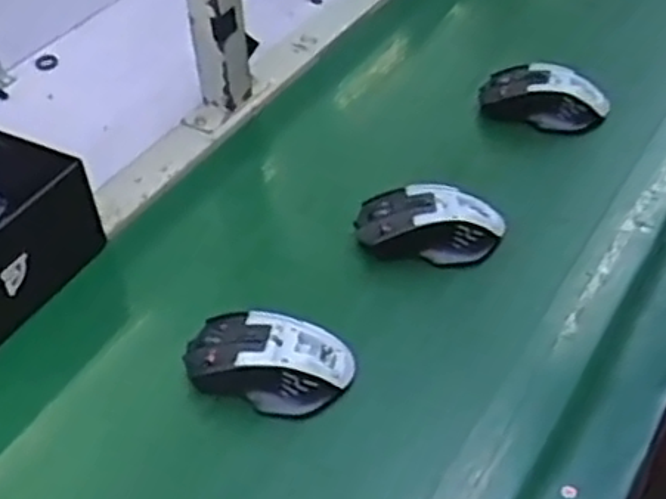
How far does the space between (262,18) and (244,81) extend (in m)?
0.21

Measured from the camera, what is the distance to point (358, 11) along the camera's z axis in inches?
39.67

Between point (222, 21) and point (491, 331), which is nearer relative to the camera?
point (491, 331)

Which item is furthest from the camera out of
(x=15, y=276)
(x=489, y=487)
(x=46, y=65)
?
(x=46, y=65)

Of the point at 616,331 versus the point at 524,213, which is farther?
the point at 524,213

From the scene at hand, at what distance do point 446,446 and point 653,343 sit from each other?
0.18m

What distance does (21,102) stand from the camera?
35.54 inches

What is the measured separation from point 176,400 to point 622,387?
1.023ft

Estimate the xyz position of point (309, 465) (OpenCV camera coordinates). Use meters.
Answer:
(-0.016, 0.142, 0.566)

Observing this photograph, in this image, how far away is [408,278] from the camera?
26.58 inches

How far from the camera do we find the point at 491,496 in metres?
0.55

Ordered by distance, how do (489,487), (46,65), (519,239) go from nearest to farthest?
(489,487) < (519,239) < (46,65)

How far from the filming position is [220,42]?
803 millimetres

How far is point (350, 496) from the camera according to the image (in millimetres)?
551

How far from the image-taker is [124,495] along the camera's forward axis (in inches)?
22.15

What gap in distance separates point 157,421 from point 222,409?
0.150ft

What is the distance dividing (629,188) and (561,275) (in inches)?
6.74

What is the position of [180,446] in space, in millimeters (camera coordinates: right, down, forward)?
(-103, 134, 580)

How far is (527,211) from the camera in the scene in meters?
0.74

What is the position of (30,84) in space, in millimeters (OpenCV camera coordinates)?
(-327, -178, 918)

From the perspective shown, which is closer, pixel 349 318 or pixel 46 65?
pixel 349 318

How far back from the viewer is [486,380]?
617 millimetres

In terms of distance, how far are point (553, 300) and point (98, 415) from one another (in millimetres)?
348
